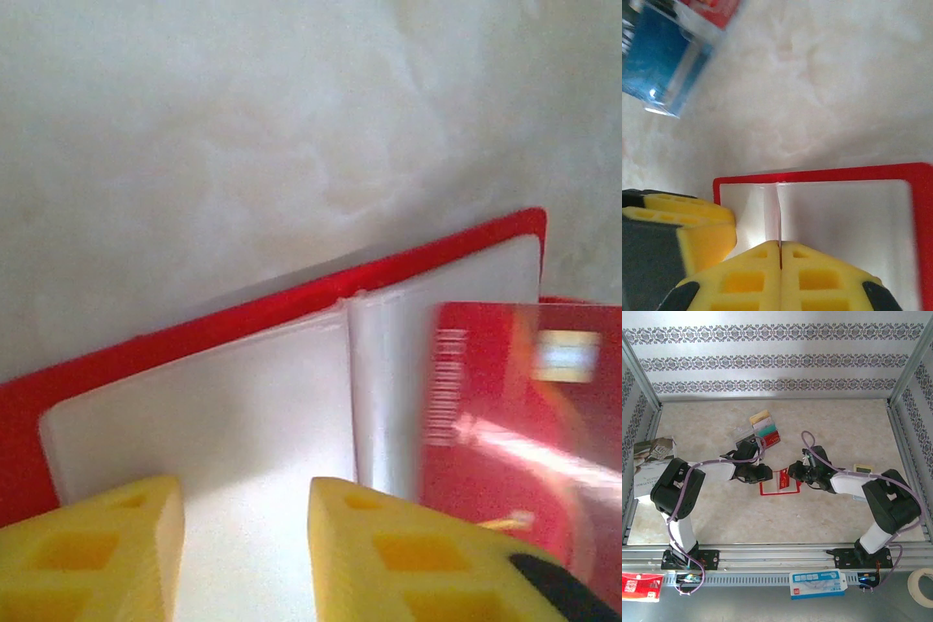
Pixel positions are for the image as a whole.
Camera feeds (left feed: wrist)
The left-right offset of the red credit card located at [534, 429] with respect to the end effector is 6.1 cm right.
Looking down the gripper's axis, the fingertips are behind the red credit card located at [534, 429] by 1.6 cm.
